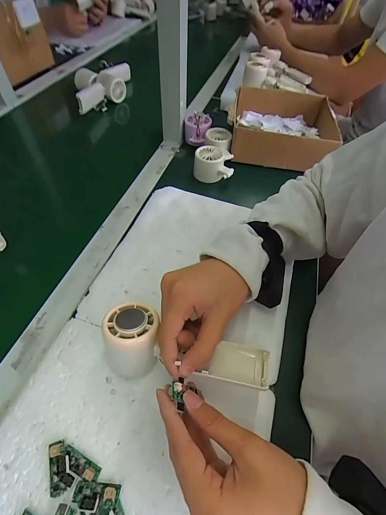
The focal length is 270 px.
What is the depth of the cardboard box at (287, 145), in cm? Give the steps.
Endpoints: (232, 134), (341, 133)
Actual span ≈ 23.4 cm
Apparent span = √((341 − 232)² + (134 − 133)²) = 109 px
Distance = focal length × actual span ÷ apparent span = 270 × 23.4 ÷ 109 = 58.0 cm
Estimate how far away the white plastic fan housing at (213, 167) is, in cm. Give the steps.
Endpoints: (193, 169), (234, 169)
Actual span ≈ 7.7 cm
Apparent span = 234 − 193 = 41 px
Distance = focal length × actual span ÷ apparent span = 270 × 7.7 ÷ 41 = 50.7 cm
